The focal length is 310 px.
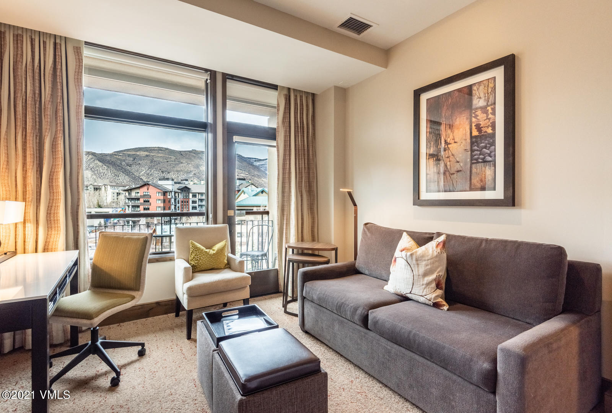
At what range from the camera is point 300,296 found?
2.80 m

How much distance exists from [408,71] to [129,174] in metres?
3.04

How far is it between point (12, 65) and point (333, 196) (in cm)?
323

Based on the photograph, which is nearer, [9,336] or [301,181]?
[9,336]

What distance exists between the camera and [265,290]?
3867 mm

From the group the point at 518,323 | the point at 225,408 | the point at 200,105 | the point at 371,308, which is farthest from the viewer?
the point at 200,105

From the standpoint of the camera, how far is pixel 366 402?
183 centimetres

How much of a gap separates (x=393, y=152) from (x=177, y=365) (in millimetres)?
2728

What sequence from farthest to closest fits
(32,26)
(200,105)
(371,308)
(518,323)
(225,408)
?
(200,105), (32,26), (371,308), (518,323), (225,408)

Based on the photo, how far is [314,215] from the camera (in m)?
4.08

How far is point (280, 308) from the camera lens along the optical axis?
3.40 metres

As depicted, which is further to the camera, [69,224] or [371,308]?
[69,224]

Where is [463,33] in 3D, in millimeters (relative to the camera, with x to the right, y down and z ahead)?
(1318, -1439, 2557)

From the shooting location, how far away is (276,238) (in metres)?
3.91

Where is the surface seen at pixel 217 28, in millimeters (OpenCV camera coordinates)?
(-732, -1468, 2529)

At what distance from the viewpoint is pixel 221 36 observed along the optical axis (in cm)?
266

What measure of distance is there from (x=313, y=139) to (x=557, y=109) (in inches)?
103

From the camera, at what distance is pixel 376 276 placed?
276 cm

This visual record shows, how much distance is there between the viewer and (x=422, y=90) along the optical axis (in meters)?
2.87

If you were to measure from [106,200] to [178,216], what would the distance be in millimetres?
698

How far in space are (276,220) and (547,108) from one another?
286 centimetres

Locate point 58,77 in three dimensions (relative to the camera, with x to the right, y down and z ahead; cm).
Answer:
(-219, -114, 271)

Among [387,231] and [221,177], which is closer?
[387,231]
